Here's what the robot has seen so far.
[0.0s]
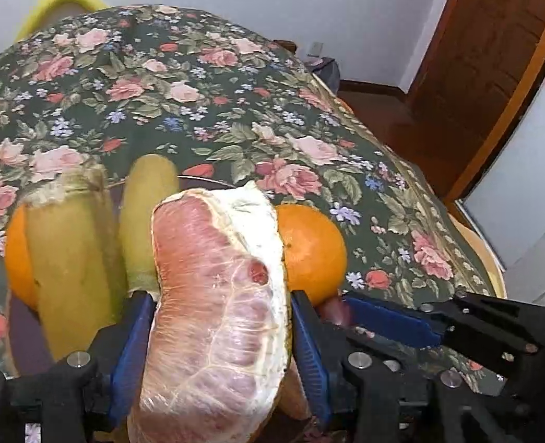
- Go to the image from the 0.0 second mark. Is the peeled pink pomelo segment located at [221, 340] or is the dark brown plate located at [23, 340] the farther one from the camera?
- The dark brown plate.
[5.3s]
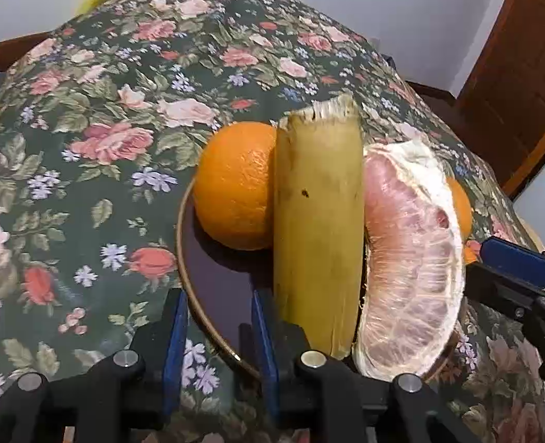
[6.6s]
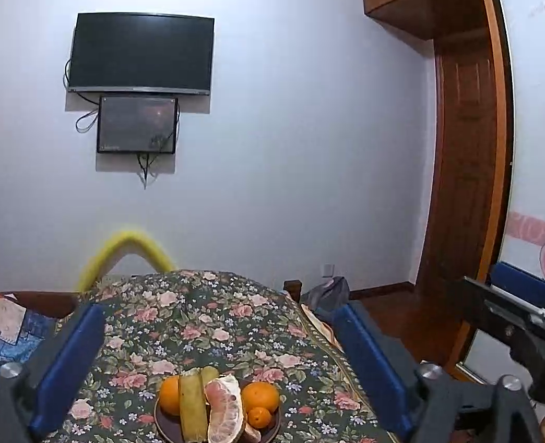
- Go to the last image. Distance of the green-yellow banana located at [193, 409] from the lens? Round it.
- Around 38 centimeters.
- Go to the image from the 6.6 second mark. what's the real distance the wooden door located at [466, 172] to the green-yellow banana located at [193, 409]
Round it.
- Around 226 centimeters.
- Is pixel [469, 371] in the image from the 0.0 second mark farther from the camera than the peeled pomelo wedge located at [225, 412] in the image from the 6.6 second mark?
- No.
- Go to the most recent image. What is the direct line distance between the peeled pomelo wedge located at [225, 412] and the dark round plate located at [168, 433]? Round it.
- Around 9 centimeters.
